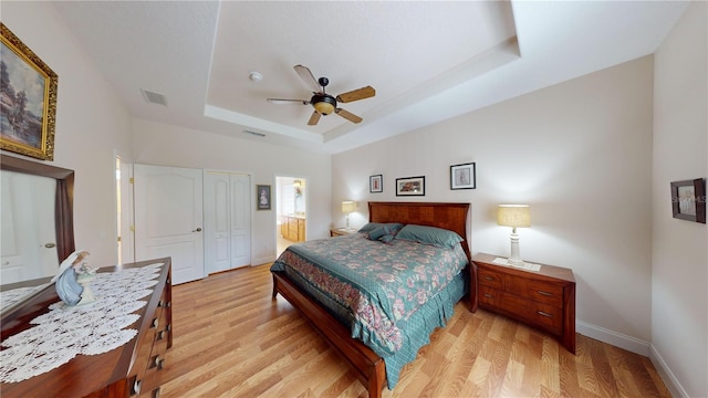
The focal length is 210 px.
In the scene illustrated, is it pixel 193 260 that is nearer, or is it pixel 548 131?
pixel 548 131

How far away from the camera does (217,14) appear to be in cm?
141

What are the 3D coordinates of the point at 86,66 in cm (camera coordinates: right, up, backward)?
(-218, 108, -172)

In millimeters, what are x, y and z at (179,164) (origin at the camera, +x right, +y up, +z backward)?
(-2835, 567, -3428)

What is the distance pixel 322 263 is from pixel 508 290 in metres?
1.96

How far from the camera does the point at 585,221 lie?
2082mm

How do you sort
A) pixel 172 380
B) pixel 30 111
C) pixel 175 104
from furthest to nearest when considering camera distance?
pixel 175 104 → pixel 172 380 → pixel 30 111

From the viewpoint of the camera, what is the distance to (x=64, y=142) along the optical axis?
1423mm

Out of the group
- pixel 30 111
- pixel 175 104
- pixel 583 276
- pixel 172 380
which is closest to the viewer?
pixel 30 111

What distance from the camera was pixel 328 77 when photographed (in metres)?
2.37

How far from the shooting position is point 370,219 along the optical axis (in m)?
4.23

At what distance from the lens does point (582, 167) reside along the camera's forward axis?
2.08m

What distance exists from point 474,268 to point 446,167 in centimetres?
145

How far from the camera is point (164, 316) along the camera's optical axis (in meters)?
1.56

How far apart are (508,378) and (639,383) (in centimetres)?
93

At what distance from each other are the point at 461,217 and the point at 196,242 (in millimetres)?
4228

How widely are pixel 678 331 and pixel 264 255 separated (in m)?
5.02

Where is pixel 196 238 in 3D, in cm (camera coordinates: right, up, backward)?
(-266, -66, -356)

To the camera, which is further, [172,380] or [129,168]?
[129,168]

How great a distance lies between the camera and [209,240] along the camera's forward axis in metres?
3.69

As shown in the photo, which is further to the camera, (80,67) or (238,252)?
(238,252)

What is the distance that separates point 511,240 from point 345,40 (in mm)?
2643

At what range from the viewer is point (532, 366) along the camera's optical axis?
1.70 metres
